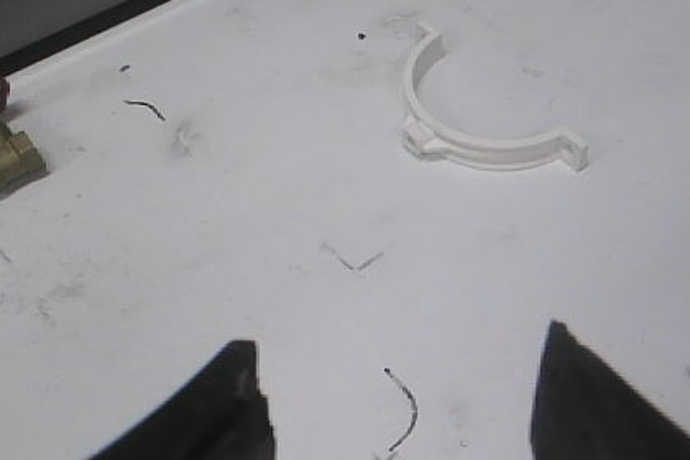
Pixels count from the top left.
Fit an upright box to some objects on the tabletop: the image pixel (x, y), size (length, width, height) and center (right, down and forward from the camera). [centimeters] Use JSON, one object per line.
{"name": "white curved plastic bracket", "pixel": [426, 137], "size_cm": [14.1, 7.4, 1.7], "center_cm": [7.1, -6.3, 48.0]}

